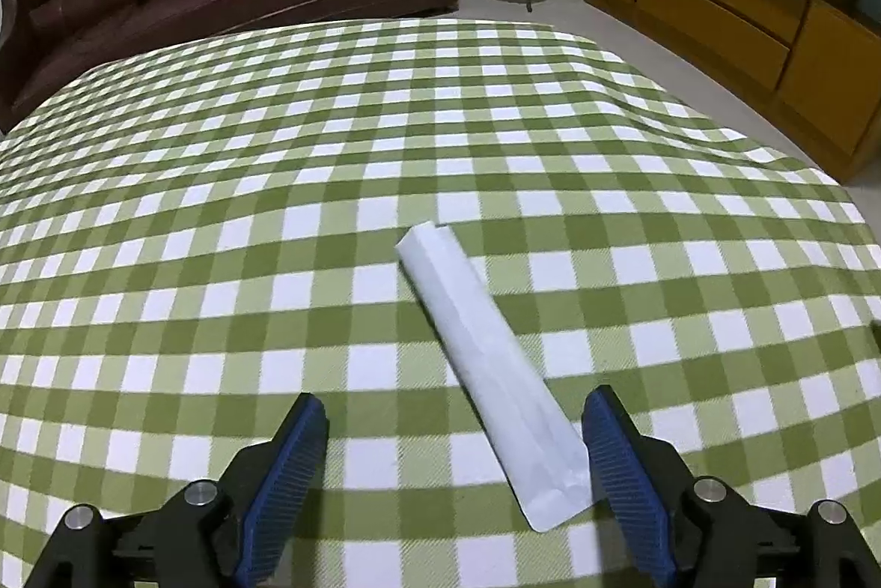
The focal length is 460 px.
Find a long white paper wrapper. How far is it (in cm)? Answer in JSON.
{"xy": [540, 448], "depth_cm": 10.5}
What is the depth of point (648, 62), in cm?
133.8
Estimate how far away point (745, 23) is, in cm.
104.2
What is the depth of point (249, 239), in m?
0.152
